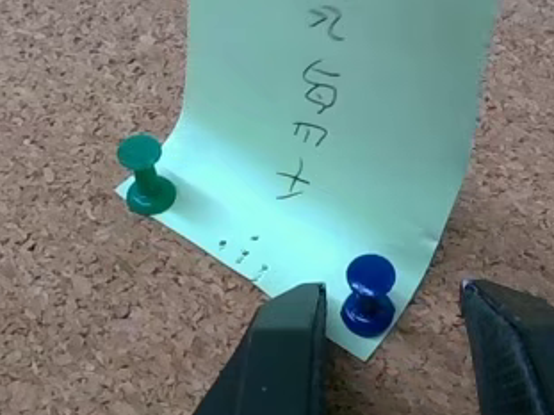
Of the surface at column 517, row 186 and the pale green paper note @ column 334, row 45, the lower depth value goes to the pale green paper note @ column 334, row 45.
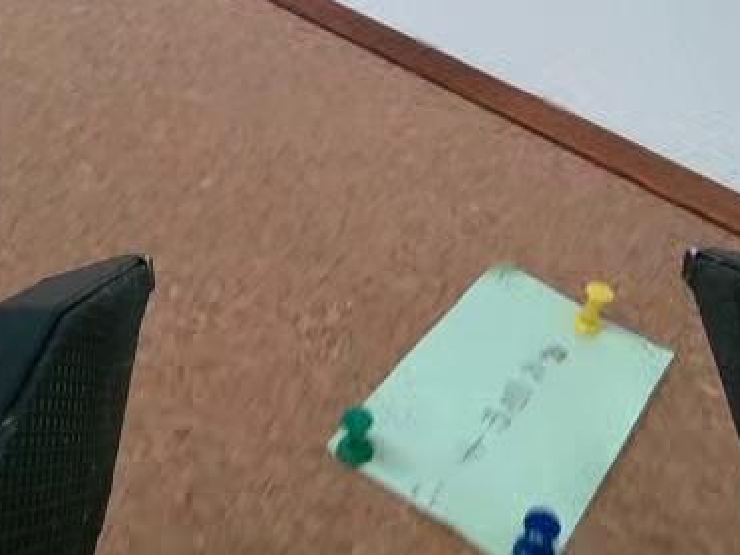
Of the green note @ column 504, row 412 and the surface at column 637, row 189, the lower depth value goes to the green note @ column 504, row 412.
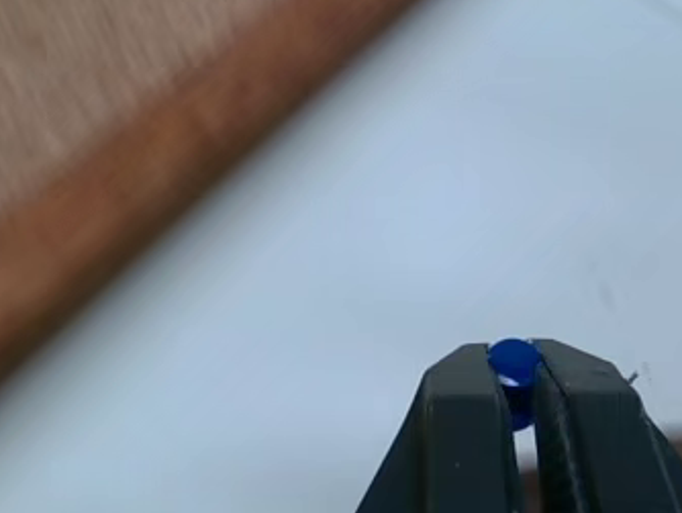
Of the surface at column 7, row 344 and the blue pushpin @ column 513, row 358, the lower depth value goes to the blue pushpin @ column 513, row 358.
